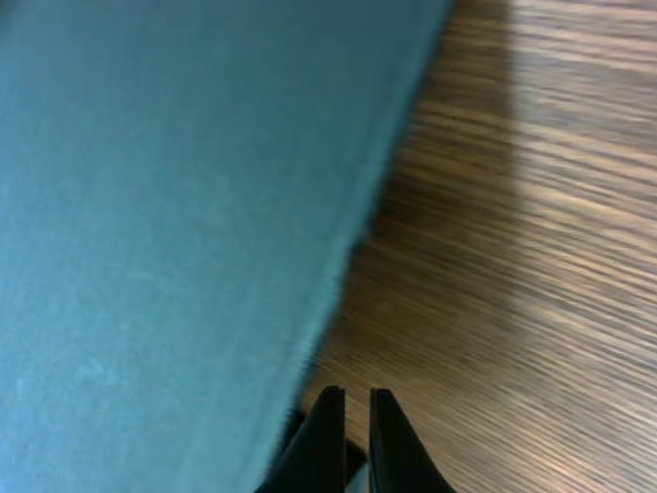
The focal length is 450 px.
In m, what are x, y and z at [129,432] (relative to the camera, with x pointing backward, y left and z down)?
(-0.113, 0.049, 0.046)

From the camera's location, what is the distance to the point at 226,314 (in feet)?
0.339

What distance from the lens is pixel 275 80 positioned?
10.7 cm

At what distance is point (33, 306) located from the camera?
13.9cm

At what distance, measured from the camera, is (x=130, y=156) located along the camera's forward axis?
0.127m

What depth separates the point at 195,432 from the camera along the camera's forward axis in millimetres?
103

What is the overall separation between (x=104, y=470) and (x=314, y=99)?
0.349ft

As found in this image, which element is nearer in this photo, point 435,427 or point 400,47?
point 400,47

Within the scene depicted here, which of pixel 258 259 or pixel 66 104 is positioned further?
pixel 66 104

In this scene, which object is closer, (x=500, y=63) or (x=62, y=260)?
(x=500, y=63)

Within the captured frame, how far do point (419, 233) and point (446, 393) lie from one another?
4.9 centimetres

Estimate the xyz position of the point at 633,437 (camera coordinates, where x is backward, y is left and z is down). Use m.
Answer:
(-0.100, -0.073, 0.046)

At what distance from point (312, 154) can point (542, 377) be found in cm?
8.0

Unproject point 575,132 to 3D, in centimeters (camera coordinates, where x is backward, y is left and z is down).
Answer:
(-8.9, -5.2, -2.4)

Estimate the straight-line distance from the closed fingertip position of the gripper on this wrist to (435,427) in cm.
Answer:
5.3

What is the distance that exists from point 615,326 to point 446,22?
0.078 meters

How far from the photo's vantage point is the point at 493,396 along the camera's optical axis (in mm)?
120

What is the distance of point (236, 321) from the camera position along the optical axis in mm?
102

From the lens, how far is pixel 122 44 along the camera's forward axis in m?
0.135

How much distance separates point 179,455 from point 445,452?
0.079 metres

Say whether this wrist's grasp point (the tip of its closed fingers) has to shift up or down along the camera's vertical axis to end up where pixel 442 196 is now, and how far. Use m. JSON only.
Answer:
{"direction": "up", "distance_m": 0.047}

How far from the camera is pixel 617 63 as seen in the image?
3.20 inches

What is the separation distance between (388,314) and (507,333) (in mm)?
35

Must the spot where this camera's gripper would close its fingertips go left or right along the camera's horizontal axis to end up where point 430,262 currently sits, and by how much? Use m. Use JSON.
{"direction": "right", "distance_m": 0.021}

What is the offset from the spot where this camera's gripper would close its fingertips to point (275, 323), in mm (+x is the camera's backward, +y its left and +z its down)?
(-2, 17, -18)
